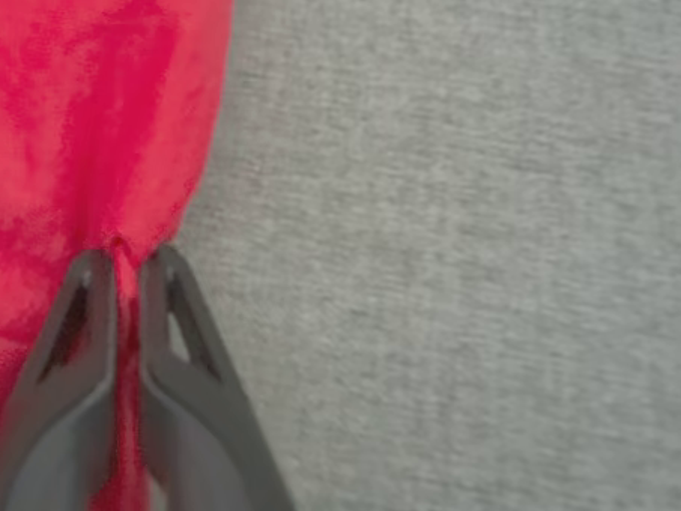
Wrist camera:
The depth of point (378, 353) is 11.3 centimetres.
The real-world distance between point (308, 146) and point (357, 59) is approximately 1.9 centimetres.
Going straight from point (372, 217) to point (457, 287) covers 1.6 centimetres.
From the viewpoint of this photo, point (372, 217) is 12.0 centimetres away.
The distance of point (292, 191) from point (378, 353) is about 2.7 centimetres.
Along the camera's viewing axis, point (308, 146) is 12.1 centimetres out.
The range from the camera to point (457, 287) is 12.0 centimetres.
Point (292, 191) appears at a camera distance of 11.7 centimetres.
